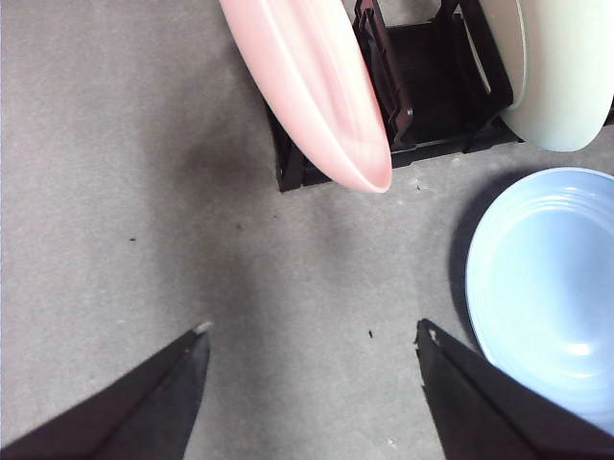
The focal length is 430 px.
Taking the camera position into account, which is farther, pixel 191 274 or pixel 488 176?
pixel 488 176

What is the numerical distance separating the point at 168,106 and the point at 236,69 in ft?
0.205

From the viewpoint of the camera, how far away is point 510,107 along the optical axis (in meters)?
0.300

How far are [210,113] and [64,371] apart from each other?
20.6 centimetres

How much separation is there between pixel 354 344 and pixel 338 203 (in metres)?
0.106

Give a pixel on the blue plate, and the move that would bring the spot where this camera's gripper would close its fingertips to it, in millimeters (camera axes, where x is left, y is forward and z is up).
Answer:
(547, 278), offset (-183, 222, -8)

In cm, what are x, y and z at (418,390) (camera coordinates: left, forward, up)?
(-7.5, 31.4, -11.5)

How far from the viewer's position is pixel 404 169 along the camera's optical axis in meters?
0.355

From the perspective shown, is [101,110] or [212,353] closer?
[212,353]

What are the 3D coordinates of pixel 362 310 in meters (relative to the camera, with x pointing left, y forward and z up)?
(-0.035, 0.321, -0.059)

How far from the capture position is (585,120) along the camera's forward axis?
0.244 m

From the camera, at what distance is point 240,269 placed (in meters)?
0.313

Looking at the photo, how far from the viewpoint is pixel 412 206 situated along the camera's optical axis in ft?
1.141

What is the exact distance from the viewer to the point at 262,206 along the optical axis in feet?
1.072

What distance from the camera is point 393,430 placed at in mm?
304

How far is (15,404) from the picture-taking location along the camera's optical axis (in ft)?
0.887

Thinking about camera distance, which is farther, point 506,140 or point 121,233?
point 506,140

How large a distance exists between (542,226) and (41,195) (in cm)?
37.7
